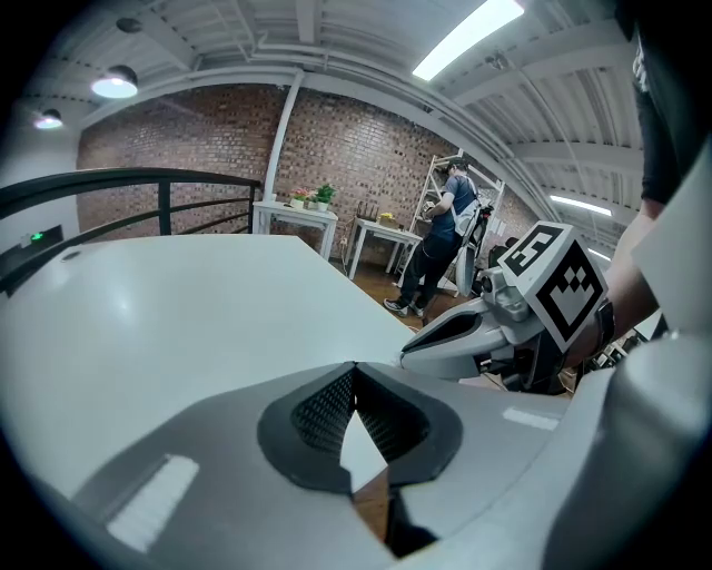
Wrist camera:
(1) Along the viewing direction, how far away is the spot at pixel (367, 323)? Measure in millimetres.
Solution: 246 millimetres
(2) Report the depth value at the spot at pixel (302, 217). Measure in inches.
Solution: 57.6 inches
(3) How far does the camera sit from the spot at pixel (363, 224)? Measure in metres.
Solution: 1.905 metres
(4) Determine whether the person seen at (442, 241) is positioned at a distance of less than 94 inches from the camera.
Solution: yes
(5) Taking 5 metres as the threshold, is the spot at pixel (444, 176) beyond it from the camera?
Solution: no
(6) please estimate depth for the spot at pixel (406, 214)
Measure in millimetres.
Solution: 2462 millimetres
